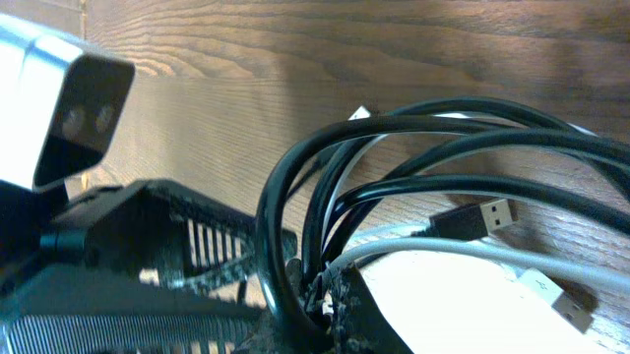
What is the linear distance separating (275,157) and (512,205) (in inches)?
6.46

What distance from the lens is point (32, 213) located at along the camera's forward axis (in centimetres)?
10.5

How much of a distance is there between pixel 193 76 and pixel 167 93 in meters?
0.072

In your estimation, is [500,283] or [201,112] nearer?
[500,283]

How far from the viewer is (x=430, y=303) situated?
165mm

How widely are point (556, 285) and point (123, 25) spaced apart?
24.46 inches

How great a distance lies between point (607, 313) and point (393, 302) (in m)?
0.092

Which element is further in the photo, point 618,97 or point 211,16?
point 211,16

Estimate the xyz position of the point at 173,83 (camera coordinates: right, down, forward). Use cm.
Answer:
(-16.5, -11.0, 37.9)

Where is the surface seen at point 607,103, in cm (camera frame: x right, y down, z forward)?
(10.6, -2.6, 11.4)

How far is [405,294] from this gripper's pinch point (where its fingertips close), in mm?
101

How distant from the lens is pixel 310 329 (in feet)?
0.207

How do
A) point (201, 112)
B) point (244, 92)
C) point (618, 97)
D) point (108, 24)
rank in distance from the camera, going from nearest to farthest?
point (618, 97) < point (244, 92) < point (201, 112) < point (108, 24)

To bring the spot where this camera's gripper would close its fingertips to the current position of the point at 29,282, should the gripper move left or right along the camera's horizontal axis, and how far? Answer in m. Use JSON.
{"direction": "left", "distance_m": 0.084}

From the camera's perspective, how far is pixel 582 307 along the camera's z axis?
0.399 feet

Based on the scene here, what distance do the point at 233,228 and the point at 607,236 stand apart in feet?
0.494

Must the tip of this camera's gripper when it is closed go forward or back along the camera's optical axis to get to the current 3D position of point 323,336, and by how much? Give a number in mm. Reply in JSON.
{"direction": "back", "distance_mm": 34}

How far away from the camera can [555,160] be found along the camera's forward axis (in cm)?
12.5

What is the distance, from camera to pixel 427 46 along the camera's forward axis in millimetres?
159

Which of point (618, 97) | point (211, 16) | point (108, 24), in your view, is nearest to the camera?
point (618, 97)

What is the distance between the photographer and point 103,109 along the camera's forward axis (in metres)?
0.111

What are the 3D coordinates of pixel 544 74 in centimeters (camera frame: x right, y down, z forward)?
(9.3, -4.0, 12.6)

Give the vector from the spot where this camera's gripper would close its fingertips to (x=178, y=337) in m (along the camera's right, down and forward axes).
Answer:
(-0.035, 0.008, -0.012)

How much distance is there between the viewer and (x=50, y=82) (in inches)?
3.33

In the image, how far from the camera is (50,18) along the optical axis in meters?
0.667

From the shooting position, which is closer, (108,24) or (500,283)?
(500,283)
